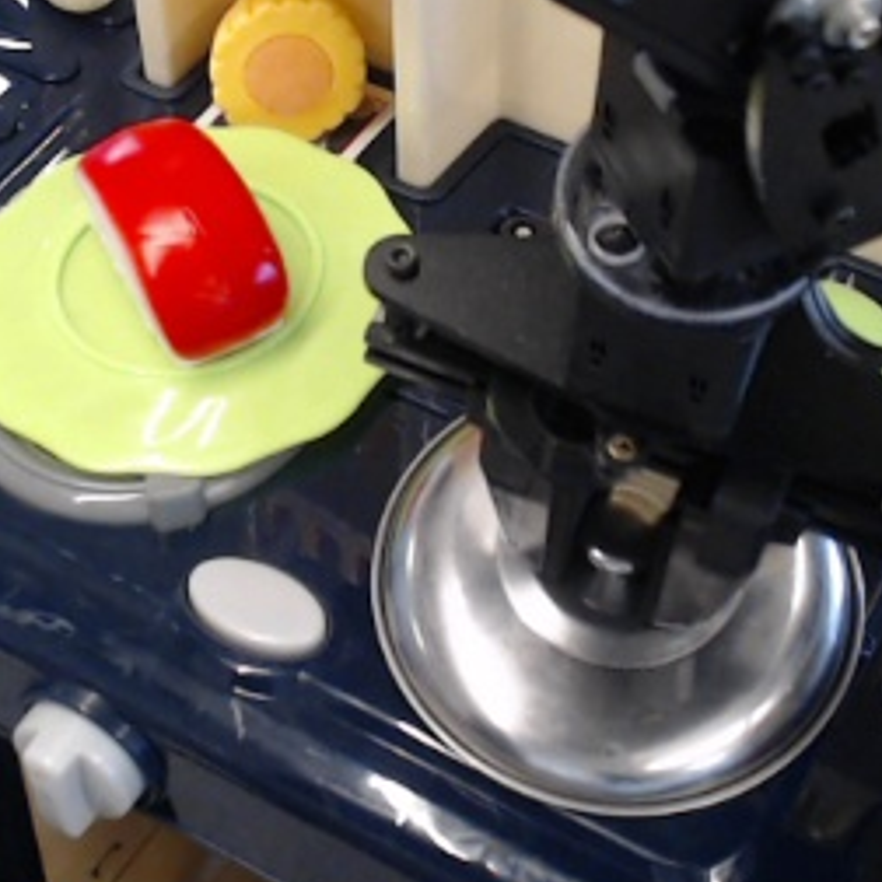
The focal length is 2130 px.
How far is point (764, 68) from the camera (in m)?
0.240
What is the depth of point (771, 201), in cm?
26.3
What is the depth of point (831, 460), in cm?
33.0
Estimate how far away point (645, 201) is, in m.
0.289
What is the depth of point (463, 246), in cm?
34.9
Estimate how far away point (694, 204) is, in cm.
27.5
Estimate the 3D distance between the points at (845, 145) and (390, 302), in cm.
10.2
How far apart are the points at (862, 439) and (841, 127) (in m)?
0.075
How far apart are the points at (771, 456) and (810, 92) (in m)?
0.099
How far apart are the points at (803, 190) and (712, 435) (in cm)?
7.5
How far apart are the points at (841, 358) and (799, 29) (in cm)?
11.7
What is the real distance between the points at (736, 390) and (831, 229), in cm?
4.8
